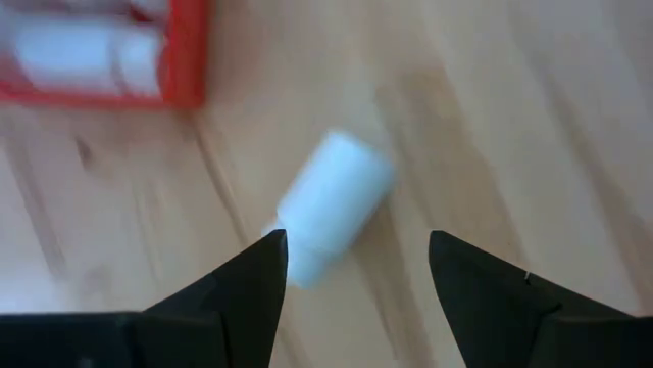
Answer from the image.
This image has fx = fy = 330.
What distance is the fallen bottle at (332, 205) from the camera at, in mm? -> Roughly 161 mm from the viewpoint.
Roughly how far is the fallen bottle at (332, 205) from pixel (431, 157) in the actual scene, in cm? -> Just about 6.9 cm.
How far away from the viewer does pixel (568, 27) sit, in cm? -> It's about 18.5 cm away.
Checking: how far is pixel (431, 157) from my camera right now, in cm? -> About 18.9 cm.
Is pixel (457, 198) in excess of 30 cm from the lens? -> no
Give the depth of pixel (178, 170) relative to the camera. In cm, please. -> 20.1 cm or so.
